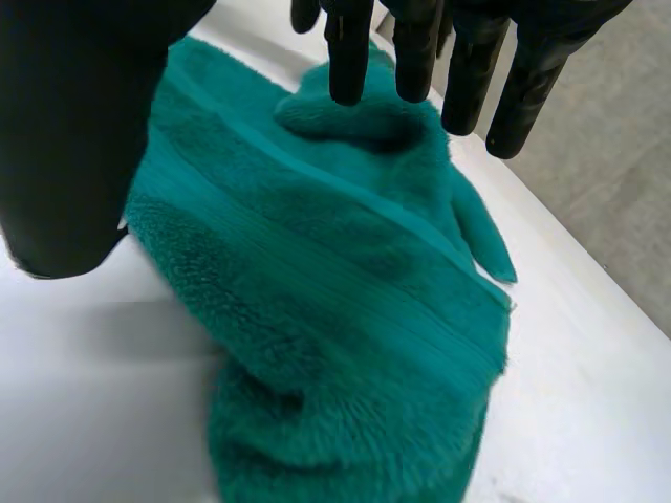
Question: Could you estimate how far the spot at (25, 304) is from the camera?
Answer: Approximately 129 mm.

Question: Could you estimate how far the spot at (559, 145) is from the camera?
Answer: Approximately 644 mm.

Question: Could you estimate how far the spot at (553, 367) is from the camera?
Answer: Approximately 283 mm.

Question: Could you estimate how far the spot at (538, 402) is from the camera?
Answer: Approximately 243 mm.

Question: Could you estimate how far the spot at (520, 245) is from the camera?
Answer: Approximately 421 mm.

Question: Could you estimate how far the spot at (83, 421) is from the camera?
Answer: Approximately 117 mm.

